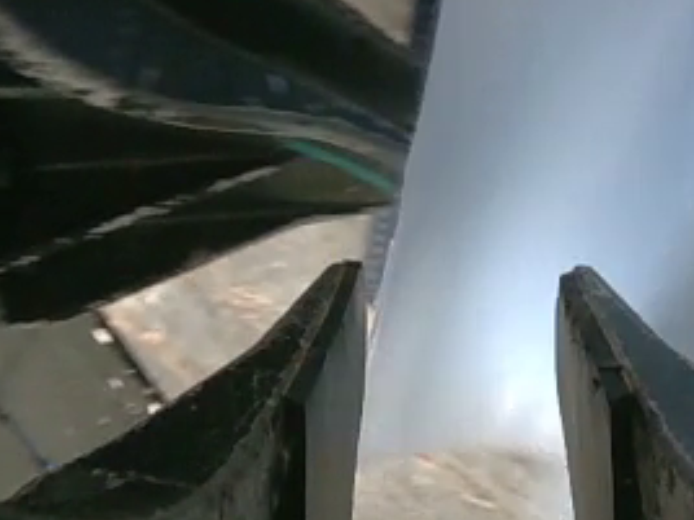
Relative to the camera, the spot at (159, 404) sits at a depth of 11 inches.
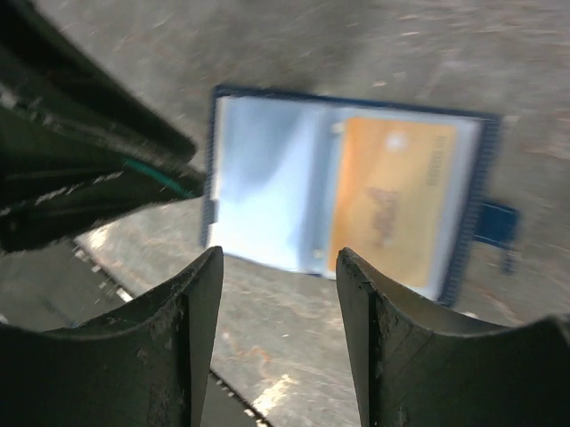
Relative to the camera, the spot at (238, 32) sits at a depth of 8 inches.
